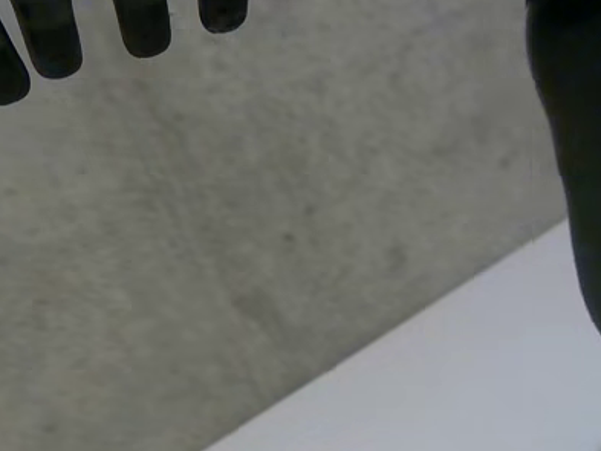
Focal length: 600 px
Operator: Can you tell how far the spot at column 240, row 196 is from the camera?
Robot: 64.2 centimetres
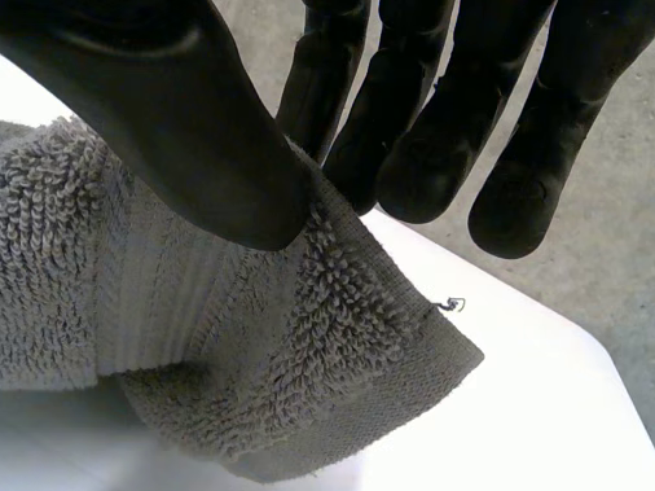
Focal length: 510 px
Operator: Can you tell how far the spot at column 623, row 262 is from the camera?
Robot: 64.9 centimetres
